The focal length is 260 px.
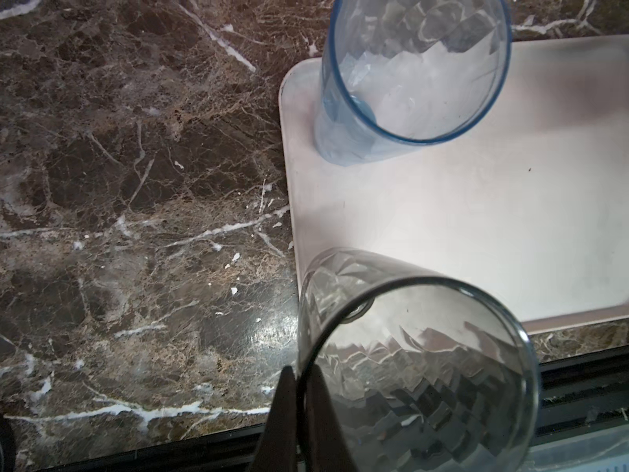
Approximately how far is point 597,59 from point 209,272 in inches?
17.45

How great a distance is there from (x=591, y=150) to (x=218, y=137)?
38.4 cm

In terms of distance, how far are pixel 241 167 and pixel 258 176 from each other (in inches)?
0.70

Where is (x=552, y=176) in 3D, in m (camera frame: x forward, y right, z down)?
(0.289, 0.248, -0.058)

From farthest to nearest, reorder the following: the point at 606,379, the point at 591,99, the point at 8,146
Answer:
the point at 606,379, the point at 591,99, the point at 8,146

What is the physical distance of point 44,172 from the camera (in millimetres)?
223

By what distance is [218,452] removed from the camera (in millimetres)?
268

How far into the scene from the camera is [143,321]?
0.810 feet

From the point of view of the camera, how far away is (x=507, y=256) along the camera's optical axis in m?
0.290

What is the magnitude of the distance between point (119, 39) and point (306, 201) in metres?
0.215

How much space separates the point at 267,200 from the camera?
0.832ft

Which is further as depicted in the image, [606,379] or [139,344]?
[606,379]

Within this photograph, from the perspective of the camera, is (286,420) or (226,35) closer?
(286,420)

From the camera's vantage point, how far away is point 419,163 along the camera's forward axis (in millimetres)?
268

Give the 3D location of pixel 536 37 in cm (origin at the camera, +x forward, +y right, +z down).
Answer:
(27.8, 22.6, -18.9)

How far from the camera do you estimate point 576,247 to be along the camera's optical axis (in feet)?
0.985

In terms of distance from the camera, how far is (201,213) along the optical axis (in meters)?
0.246

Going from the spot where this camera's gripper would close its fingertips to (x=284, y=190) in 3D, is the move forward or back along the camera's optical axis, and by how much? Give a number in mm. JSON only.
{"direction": "forward", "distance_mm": 160}

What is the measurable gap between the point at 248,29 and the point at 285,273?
0.217 meters

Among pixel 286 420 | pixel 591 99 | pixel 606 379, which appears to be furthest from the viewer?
pixel 606 379

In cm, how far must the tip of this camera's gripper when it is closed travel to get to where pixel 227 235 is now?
18.1

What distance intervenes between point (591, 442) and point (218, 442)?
412 millimetres

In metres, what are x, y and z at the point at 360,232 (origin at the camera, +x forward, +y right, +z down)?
(0.266, 0.045, -0.004)

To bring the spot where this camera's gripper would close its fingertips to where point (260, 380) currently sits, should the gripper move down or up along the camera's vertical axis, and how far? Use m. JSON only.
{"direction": "down", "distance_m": 0.087}

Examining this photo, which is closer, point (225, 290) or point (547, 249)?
point (225, 290)

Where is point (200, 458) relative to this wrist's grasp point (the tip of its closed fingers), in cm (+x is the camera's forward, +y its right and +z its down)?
(17.1, -10.9, 16.0)

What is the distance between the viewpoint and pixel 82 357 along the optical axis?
242 mm
